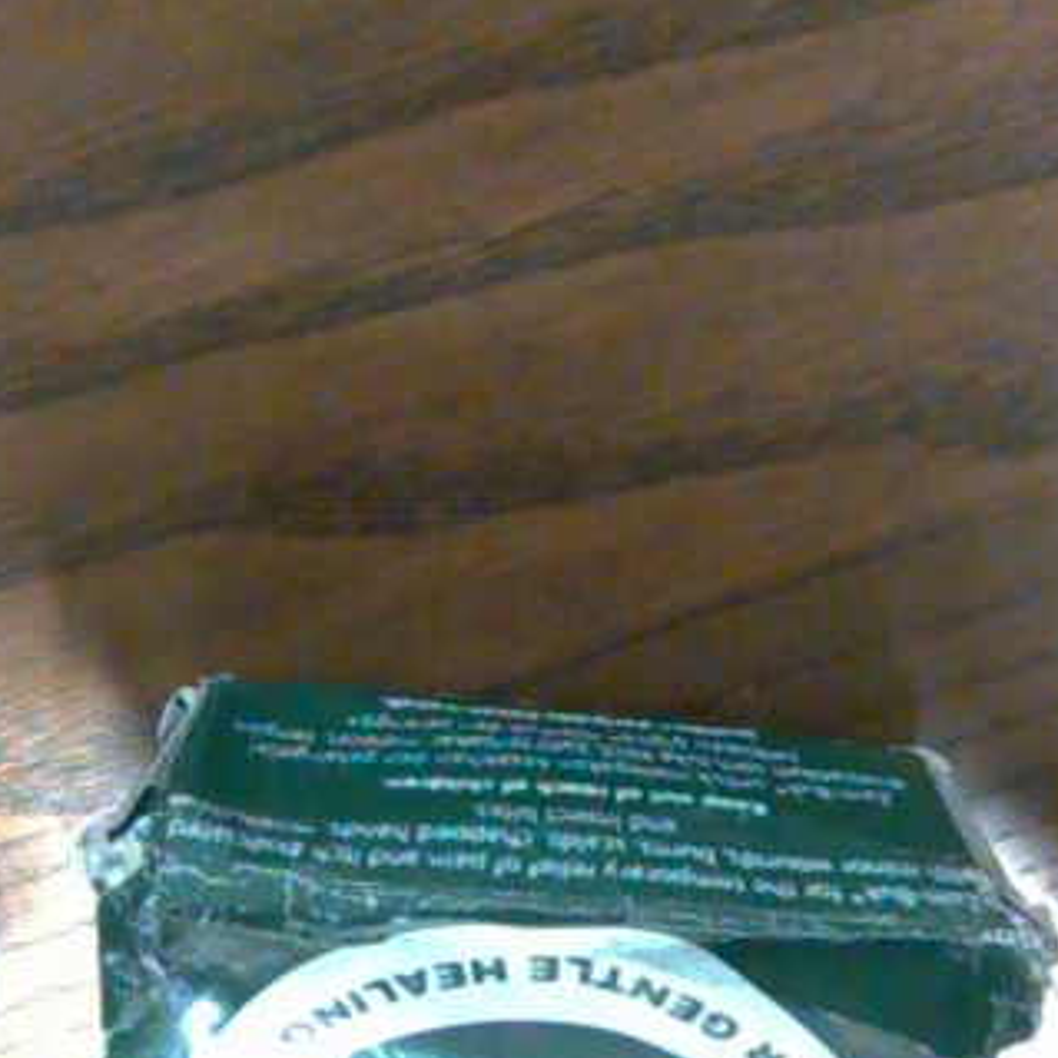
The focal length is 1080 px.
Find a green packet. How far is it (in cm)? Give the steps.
Pixel: (479, 917)
Edges: (101, 905), (1020, 902)
Apparent size = sqrt((1020 - 101)^2 + (905 - 902)^2) = 919 px
Physical size ≈ 6.2 cm
Distance = focal length * physical size / apparent size = 1080 * 6.2 / 919 = 7.3 cm
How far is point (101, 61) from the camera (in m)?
0.075
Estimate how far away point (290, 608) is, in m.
0.089
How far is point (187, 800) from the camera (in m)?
0.073
